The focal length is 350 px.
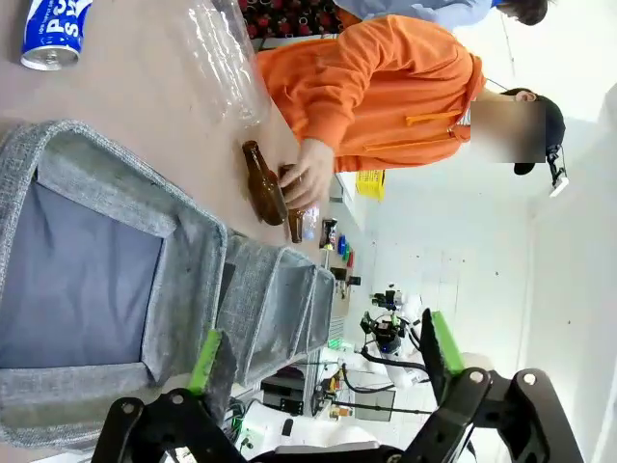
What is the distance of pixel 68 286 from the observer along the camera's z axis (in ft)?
0.87

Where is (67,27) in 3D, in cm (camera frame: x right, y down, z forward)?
(-17.9, -15.5, 17.9)

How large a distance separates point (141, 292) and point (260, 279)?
16.4 cm

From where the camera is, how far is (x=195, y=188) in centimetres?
47.0

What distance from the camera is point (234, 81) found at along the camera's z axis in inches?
21.05

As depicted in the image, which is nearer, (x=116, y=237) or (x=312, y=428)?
(x=116, y=237)

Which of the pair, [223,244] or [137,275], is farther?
[223,244]

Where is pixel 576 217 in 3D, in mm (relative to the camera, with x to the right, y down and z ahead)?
(2023, -145, 2084)

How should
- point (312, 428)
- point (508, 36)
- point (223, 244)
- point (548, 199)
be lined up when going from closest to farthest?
1. point (223, 244)
2. point (312, 428)
3. point (508, 36)
4. point (548, 199)

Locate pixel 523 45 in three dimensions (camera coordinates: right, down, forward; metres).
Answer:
(1.423, -1.261, 1.750)

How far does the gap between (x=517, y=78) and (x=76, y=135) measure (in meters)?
2.66

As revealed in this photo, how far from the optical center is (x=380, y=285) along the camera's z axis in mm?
3167

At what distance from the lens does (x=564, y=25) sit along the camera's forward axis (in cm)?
145.0

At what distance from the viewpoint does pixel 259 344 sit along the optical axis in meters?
0.67

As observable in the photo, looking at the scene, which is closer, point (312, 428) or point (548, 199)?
point (312, 428)

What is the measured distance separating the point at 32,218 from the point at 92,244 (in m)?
0.08

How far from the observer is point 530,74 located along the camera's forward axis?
6.266 ft

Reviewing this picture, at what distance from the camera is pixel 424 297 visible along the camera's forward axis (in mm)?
3017

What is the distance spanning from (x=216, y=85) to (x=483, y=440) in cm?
344.5

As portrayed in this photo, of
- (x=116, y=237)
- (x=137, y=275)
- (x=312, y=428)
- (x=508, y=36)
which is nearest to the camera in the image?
(x=116, y=237)

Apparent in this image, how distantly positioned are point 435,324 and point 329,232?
1.09 m

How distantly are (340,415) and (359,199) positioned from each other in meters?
1.51

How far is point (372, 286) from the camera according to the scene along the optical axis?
3.19m
